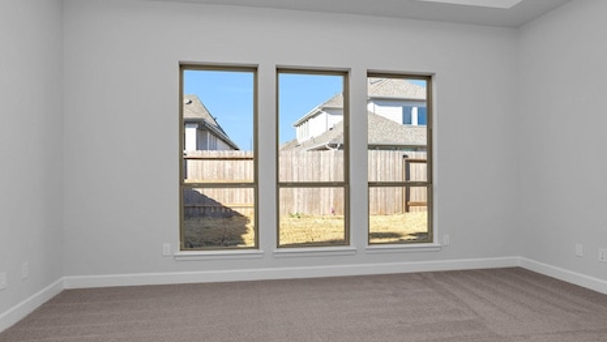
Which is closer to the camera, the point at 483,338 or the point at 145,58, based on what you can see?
the point at 483,338

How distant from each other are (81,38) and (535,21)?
4.72m

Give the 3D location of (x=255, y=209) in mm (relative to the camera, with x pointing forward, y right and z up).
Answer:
(4567, -508, -409)

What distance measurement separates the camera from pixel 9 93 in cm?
314

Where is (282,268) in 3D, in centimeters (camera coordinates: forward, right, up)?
(451, -22, -102)

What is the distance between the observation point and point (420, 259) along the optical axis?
4785 mm

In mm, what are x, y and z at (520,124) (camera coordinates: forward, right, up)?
(4993, 2509, 534)

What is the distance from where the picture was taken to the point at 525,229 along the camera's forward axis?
489cm

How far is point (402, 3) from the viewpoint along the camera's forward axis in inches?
172

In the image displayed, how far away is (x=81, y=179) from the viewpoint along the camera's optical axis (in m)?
4.15

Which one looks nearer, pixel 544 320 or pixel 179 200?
pixel 544 320

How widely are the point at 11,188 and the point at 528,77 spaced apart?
510 centimetres

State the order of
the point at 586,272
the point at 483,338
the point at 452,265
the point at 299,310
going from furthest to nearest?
the point at 452,265
the point at 586,272
the point at 299,310
the point at 483,338

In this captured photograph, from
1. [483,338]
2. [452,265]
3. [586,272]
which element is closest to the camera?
[483,338]

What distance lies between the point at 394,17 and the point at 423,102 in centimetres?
100

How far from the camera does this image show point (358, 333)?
2867 mm

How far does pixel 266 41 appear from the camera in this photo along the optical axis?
14.8 feet

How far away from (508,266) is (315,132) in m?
2.70

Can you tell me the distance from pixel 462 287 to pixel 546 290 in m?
0.73

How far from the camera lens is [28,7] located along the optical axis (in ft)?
11.3

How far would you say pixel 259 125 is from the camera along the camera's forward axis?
4.53 meters

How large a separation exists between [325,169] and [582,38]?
280 centimetres

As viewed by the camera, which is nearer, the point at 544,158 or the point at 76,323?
the point at 76,323
